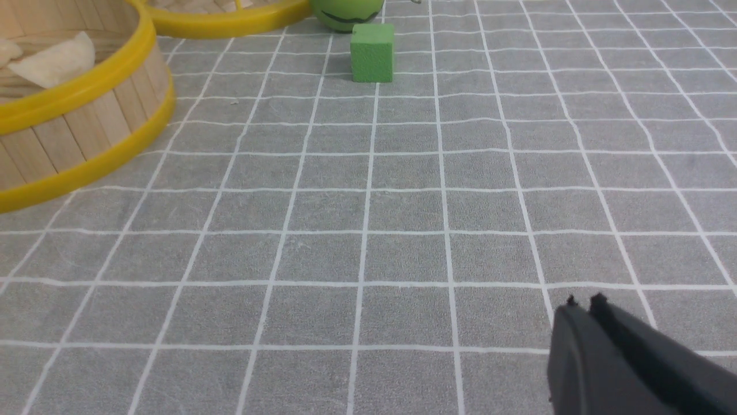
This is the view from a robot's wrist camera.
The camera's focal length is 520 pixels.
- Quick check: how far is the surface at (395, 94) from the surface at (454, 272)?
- about 19.3 cm
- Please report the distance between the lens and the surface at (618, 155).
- about 35.5 cm
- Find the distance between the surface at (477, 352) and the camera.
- about 24.7 cm
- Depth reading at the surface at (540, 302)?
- about 26.7 cm
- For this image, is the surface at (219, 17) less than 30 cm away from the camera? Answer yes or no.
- no
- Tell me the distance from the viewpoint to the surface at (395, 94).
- about 42.4 cm
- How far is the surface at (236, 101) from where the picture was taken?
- about 42.4 cm
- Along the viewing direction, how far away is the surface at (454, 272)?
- about 28.3 cm
